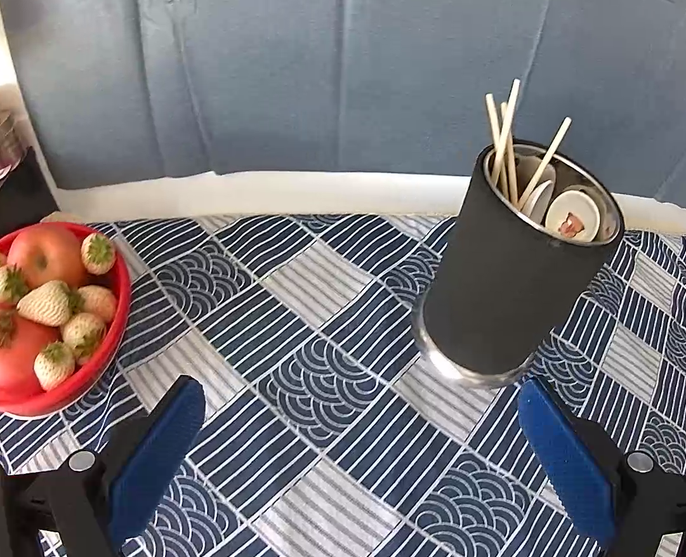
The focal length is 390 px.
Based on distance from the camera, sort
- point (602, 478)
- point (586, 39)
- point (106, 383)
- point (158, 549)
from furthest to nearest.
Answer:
point (586, 39), point (106, 383), point (158, 549), point (602, 478)

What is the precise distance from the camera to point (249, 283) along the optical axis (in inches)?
13.76

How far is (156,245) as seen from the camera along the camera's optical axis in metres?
0.361

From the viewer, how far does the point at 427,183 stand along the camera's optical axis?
0.465 metres

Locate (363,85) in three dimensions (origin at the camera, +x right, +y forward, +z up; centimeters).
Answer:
(2.0, 36.2, 19.5)

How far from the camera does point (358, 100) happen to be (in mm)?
376

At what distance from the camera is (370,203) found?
0.436m

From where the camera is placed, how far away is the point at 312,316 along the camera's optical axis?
1.091ft

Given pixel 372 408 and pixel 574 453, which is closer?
pixel 574 453

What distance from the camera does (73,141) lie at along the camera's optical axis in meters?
0.371

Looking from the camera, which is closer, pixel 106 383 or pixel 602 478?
pixel 602 478

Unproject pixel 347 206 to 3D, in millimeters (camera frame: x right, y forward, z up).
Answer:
(5, 429, 80)

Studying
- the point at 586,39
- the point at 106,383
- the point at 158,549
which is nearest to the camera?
the point at 158,549

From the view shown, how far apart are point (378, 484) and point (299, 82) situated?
36.4cm

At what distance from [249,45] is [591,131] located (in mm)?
420

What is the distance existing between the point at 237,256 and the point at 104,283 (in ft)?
0.438

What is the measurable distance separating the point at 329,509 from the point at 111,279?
23.7 cm

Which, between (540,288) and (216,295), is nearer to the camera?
(540,288)

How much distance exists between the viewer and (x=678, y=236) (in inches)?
17.82

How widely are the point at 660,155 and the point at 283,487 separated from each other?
2.121 ft

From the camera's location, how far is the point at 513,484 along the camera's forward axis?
0.802 feet

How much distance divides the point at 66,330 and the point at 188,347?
105 millimetres

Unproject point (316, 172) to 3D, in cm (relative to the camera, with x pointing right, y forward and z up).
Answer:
(-3.2, 45.2, 12.6)
